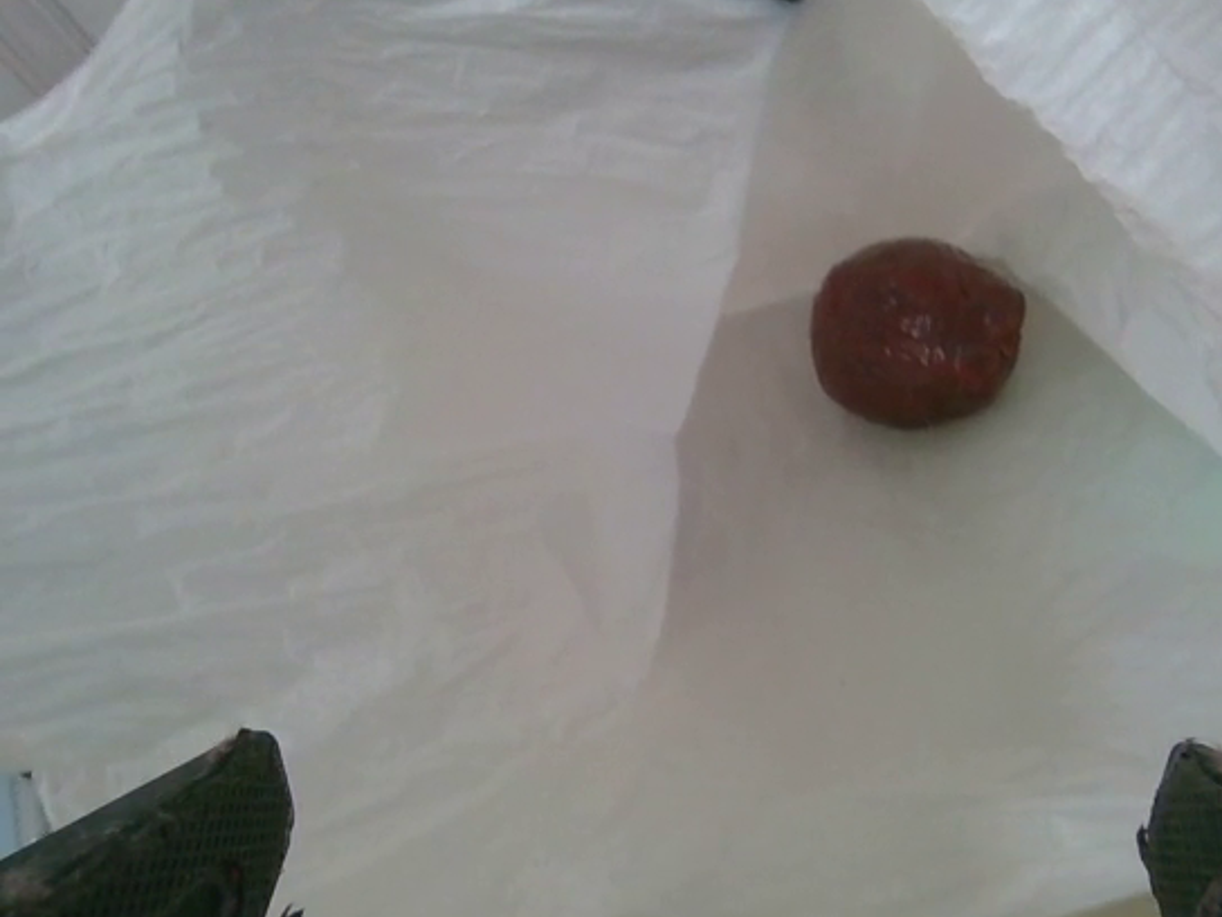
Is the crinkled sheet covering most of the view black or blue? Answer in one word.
White

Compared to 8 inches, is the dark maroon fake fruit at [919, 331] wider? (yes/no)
No

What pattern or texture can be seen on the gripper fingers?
The gripper fingers have a fine grid-like texture.

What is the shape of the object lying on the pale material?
It is roughly round, like a slightly lumpy ball.

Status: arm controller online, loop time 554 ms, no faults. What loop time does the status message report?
554 ms

